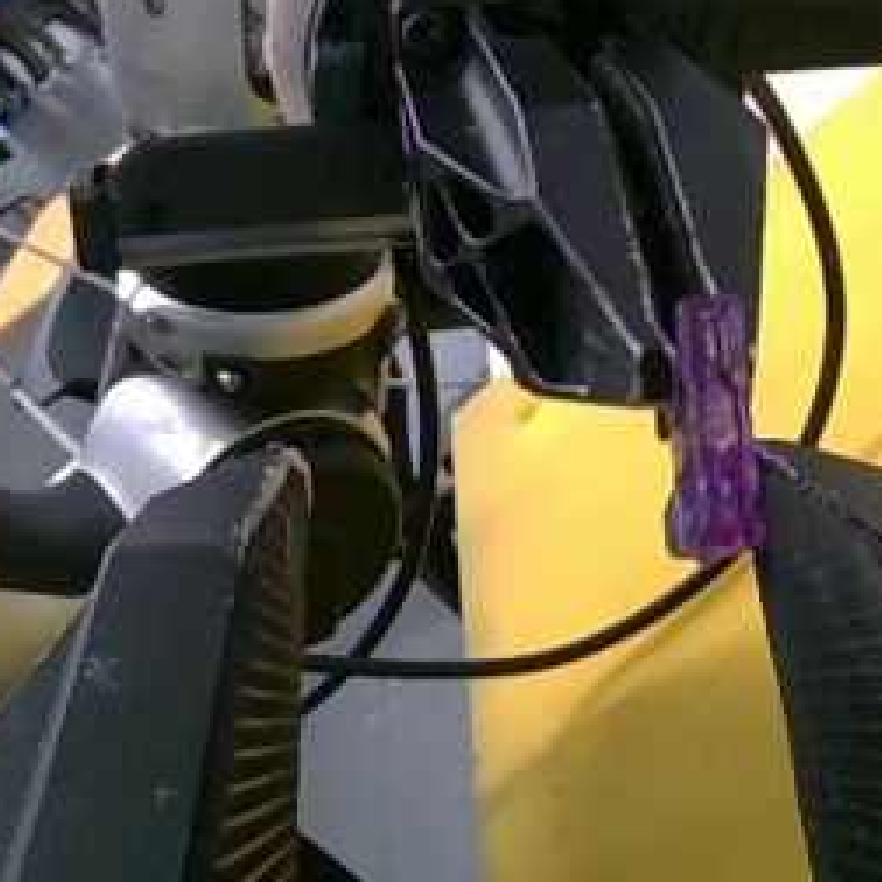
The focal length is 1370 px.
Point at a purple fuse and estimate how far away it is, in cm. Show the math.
Pixel: (705, 425)
Edge pixels: (709, 295), (716, 557)
Apparent size = √((716 − 709)² + (557 − 295)²) = 262 px
Real size ≈ 1.8 cm
Distance from the camera = focal length × real size ÷ apparent size = 1370 × 1.8 ÷ 262 = 9.4 cm
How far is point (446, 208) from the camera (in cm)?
14.9
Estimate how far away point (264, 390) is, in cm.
32.0
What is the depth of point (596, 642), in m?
0.405
